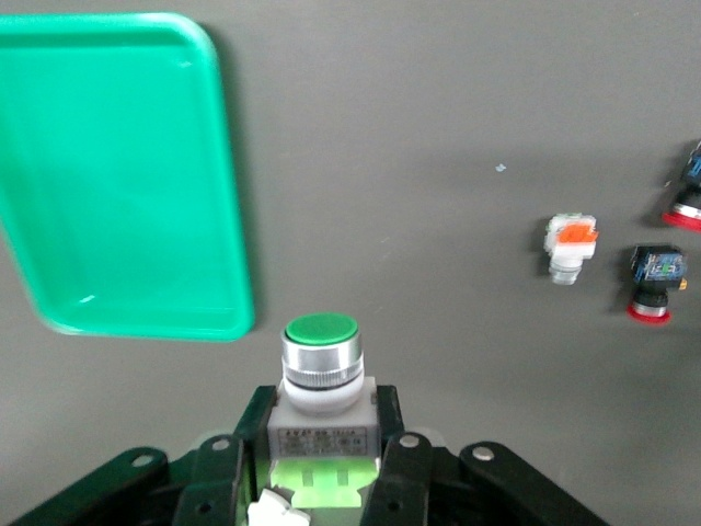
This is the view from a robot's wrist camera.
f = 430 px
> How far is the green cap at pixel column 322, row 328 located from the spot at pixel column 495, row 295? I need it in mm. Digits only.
354
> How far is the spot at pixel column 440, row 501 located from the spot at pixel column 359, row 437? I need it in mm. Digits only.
37
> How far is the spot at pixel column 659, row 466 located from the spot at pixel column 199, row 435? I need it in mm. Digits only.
623
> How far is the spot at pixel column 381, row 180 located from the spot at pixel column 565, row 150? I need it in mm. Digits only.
172
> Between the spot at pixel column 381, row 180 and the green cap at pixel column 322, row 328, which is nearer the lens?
green cap at pixel column 322, row 328
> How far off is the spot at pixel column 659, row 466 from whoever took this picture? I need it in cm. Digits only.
54.4
